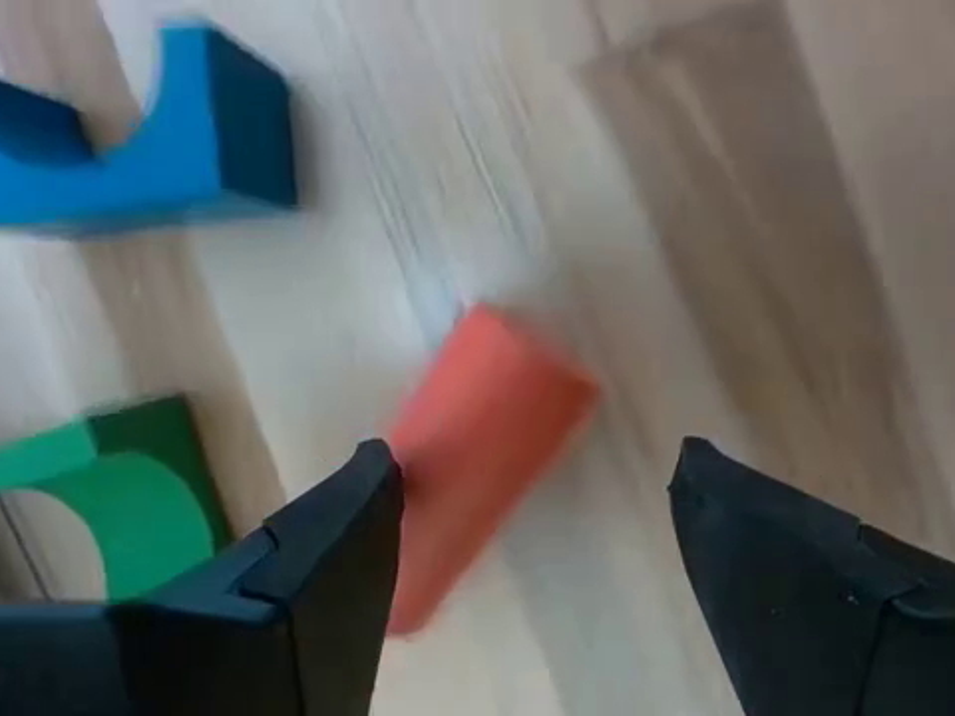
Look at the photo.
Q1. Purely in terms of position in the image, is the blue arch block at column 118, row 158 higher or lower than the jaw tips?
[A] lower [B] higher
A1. B

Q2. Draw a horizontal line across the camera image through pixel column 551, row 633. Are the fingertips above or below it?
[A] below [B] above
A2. B

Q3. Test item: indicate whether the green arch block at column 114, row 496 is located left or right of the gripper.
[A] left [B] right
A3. A

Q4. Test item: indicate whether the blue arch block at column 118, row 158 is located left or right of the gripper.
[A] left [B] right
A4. A

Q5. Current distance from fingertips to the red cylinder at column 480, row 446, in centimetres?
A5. 1.1 centimetres.

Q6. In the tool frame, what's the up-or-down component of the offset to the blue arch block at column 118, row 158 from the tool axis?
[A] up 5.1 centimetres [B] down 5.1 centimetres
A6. A

